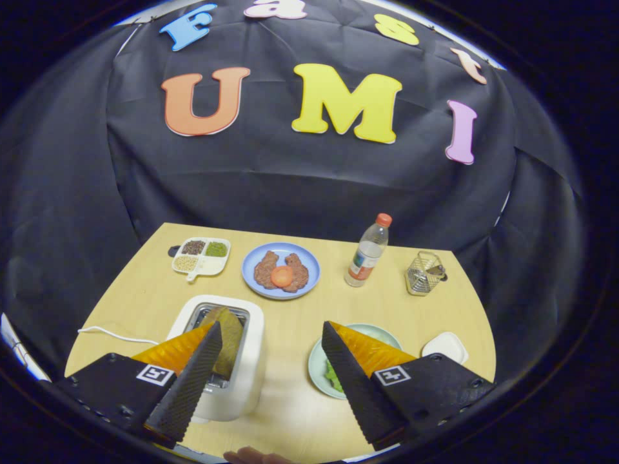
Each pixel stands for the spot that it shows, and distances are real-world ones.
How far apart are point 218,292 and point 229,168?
48.0 centimetres

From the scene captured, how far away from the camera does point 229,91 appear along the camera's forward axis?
480 mm

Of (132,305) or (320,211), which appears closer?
(132,305)

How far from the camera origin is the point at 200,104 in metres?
0.49

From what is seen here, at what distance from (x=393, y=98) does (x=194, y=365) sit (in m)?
0.83

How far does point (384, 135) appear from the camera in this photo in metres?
0.61

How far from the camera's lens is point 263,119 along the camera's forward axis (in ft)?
1.87

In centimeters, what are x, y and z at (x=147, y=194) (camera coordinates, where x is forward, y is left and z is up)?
(62.6, 62.8, 17.7)

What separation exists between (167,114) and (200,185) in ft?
1.15

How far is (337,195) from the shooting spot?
0.74 m

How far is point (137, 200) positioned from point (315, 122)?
773 millimetres

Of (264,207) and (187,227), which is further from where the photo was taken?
(264,207)

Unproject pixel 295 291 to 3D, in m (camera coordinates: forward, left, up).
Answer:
(0.478, 0.030, -0.163)

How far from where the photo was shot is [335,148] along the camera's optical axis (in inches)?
25.67

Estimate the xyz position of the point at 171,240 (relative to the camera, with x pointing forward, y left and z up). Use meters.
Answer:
(0.565, 0.444, -0.031)

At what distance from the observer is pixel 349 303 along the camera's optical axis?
1.590ft

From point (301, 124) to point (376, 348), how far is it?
2.268 ft

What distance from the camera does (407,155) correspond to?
0.65 m

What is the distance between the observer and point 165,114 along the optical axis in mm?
470

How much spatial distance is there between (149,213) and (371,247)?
0.82 meters

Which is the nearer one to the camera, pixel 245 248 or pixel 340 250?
pixel 245 248

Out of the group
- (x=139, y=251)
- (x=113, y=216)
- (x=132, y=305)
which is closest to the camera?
(x=132, y=305)

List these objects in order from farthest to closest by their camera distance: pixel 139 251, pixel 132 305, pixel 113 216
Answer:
pixel 113 216
pixel 139 251
pixel 132 305
